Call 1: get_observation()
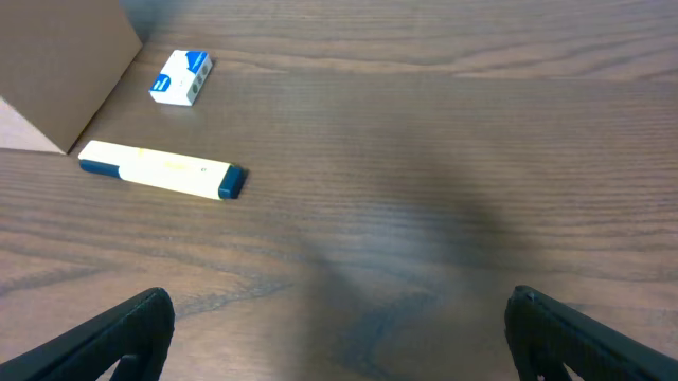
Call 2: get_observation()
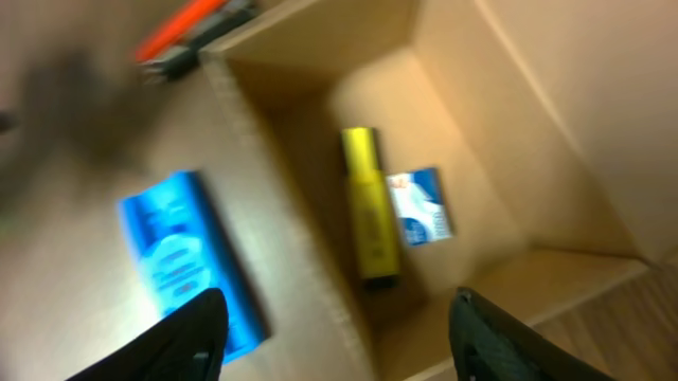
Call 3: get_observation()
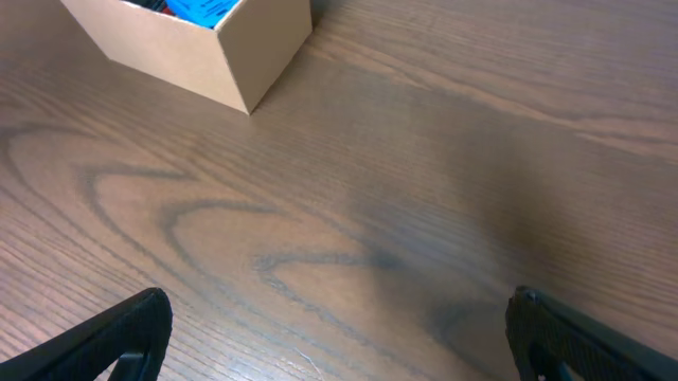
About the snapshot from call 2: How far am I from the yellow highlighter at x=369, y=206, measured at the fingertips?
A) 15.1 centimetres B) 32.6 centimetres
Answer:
A)
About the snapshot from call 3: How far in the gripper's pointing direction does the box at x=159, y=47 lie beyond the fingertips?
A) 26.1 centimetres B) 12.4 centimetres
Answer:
A)
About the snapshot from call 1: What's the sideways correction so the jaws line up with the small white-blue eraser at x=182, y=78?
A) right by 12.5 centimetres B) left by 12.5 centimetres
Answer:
B)
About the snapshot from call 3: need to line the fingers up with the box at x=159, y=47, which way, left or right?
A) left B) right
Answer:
A)
